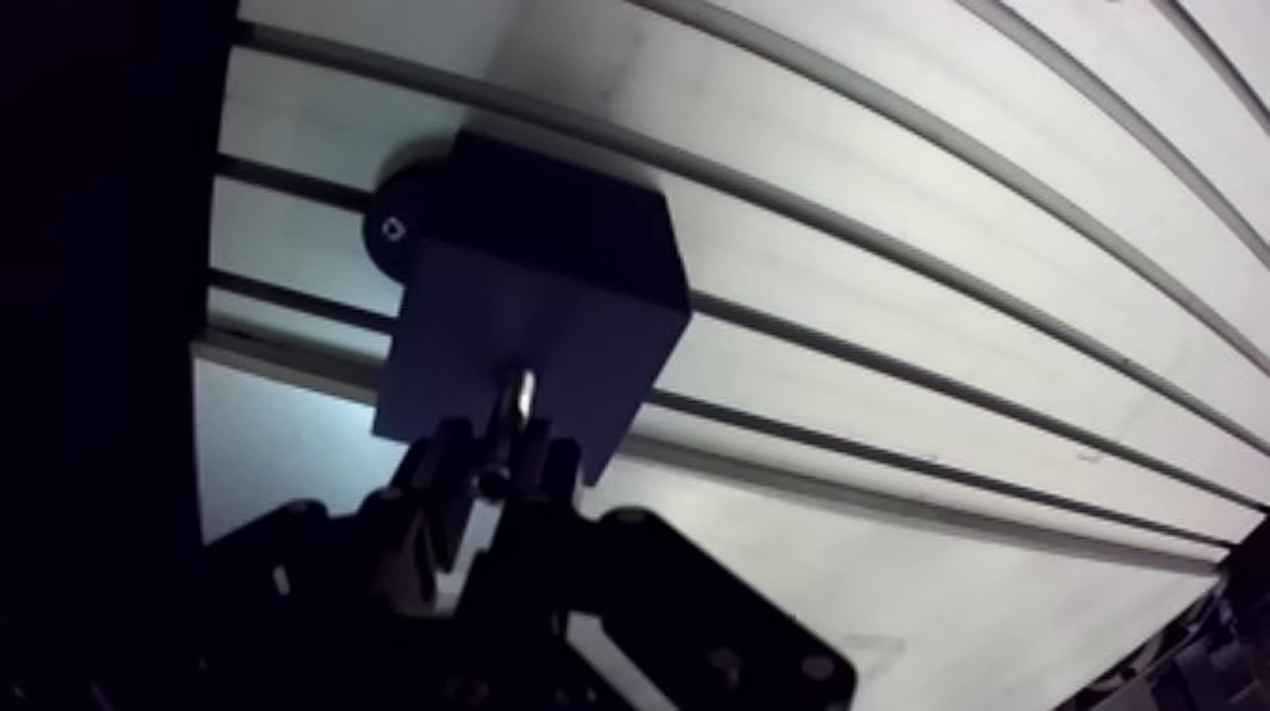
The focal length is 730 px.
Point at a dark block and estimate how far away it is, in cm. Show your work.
Position in the image: (549, 284)
Opposite edges: (408, 281), (672, 347)
Size in pixels = sqrt((672 - 408)^2 + (347 - 281)^2) = 272 px
Physical size: about 7.3 cm
Depth = focal length * physical size / size in pixels = 730 * 7.3 / 272 = 19.6 cm
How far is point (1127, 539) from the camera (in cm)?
43.7
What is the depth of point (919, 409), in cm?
32.3
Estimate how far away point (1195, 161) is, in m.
0.24
